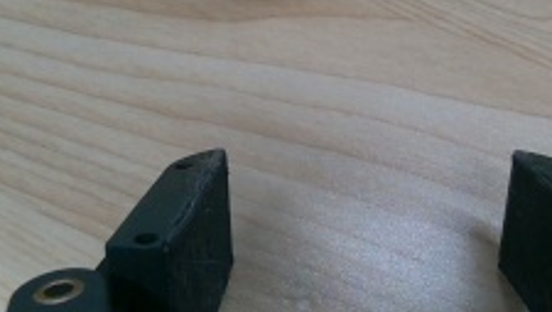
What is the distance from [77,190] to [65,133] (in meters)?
0.016

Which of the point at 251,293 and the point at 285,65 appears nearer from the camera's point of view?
the point at 251,293

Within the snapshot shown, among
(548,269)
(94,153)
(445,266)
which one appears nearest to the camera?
(548,269)

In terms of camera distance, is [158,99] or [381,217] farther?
[158,99]

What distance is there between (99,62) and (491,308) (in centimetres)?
10.7

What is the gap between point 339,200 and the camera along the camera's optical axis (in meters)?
0.112

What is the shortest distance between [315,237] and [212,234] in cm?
3.2

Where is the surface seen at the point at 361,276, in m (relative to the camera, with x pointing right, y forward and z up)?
(0.017, 0.103, -0.024)

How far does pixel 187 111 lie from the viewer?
127 millimetres

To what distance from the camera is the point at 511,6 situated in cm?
13.8

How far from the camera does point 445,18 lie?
0.137 meters

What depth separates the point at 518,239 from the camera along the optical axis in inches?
3.39

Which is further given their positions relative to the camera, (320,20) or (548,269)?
(320,20)

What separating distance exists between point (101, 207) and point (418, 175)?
0.223ft

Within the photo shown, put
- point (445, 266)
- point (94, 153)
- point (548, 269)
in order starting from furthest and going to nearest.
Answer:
1. point (94, 153)
2. point (445, 266)
3. point (548, 269)

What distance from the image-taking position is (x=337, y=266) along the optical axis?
0.105m

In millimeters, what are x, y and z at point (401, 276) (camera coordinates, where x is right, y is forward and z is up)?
(25, 103, -24)

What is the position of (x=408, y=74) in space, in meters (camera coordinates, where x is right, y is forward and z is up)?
(0.032, 0.128, 0.020)

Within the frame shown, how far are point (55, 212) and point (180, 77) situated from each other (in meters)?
0.042

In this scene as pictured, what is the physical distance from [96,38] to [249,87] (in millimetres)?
43

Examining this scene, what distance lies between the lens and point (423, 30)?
0.135 meters

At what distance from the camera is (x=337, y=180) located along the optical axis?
0.115m

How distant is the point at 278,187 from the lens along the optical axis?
11.5 cm
